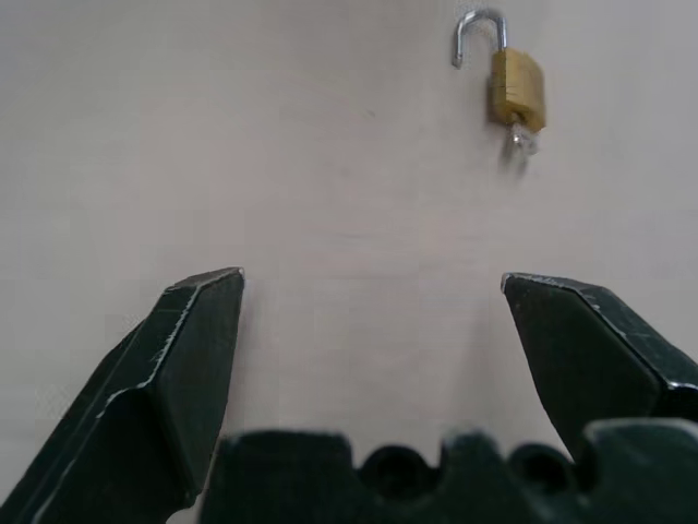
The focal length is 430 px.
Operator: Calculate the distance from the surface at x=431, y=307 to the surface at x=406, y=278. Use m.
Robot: About 0.010 meters.
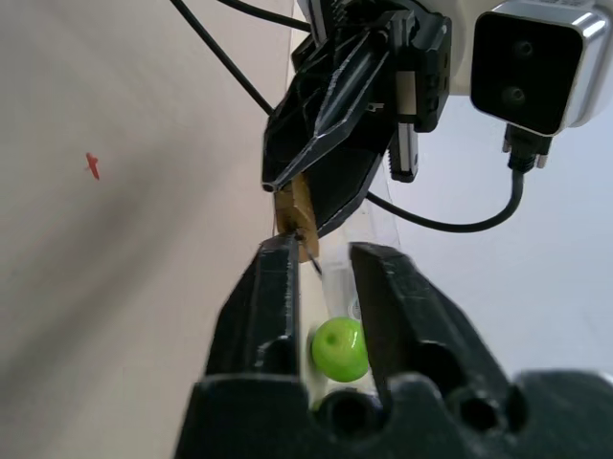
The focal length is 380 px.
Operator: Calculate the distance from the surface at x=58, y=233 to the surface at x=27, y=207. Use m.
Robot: About 0.018 meters.
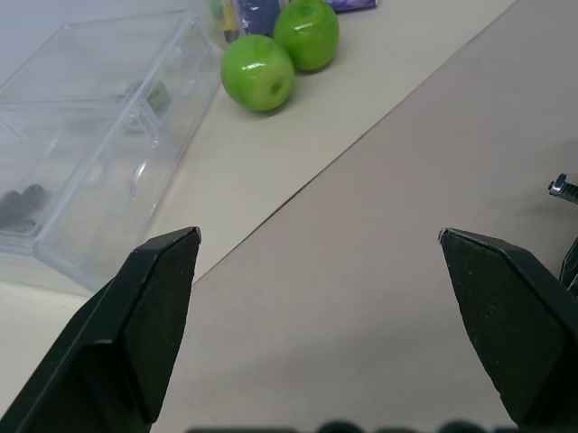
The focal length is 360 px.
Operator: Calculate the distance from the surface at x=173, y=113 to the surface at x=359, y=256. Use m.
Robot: About 0.216 meters.
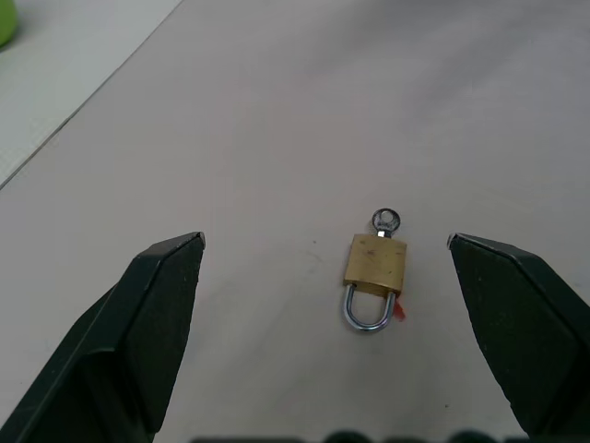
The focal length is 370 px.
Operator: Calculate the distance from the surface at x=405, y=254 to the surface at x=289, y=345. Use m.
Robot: About 0.054 meters.
